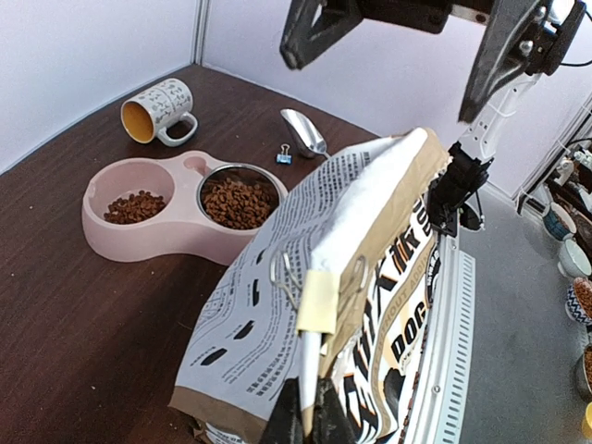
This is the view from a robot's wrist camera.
Does the gap between the lens and point (503, 18) exceed 17 centimeters? Format: JSON
Answer: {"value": false}
depth from camera for point (465, 303)
Report lengths in centimetres. Format: JSON
Answer: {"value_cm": 45.4}
Depth reading at point (60, 129)? Report lengths in centimetres. Format: JSON
Answer: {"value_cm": 48.2}
Point (388, 107) or point (469, 315): which one is farther away from the camera? Format: JSON
Answer: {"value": "point (388, 107)"}
Along the viewing direction, how far away is point (218, 41)? Report lengths in centimetres. Format: JSON
Answer: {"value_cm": 76.6}
Less than 30 centimeters between the lens and point (105, 75)? Format: JSON
Answer: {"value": false}
